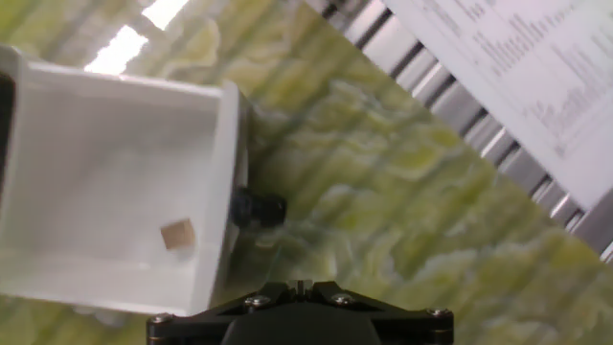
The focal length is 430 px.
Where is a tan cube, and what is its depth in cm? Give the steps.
Location: (176, 235)
Edges: (164, 240), (193, 231)
Apparent span = √((193 - 164)² + (240 - 231)²) = 30 px
True span ≈ 2.6 cm
Depth = focal length × true span / apparent span = 430 × 2.6 / 30 = 37.3 cm
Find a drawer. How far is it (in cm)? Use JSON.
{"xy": [57, 278], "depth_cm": 32.9}
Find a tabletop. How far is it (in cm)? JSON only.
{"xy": [402, 220], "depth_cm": 37.3}
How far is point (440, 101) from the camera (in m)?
0.38
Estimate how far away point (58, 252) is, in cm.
37.0
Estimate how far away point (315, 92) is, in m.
0.38
